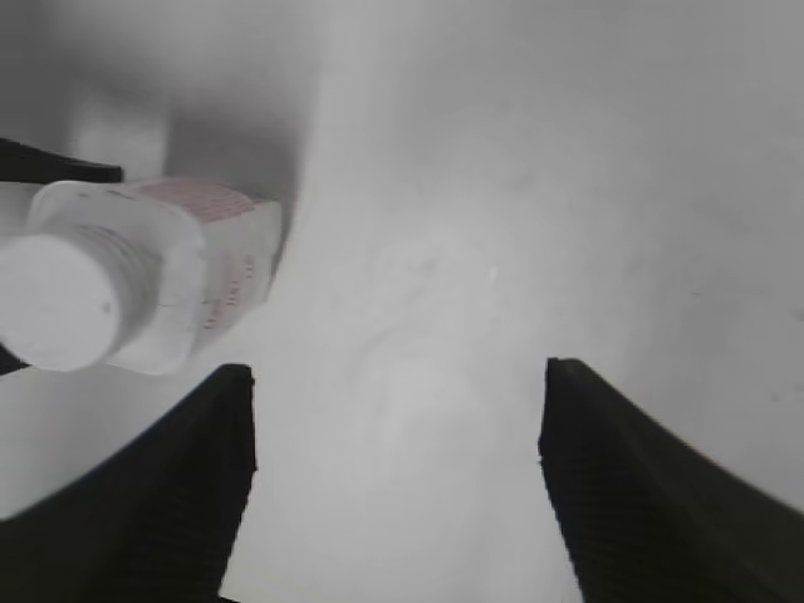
Of right or left, which half of the picture lacks the cap at (57, 298)?
right

From this camera angle, which side of the bottle at (190, 295) should you search to find the cap at (57, 298): left or right?
left

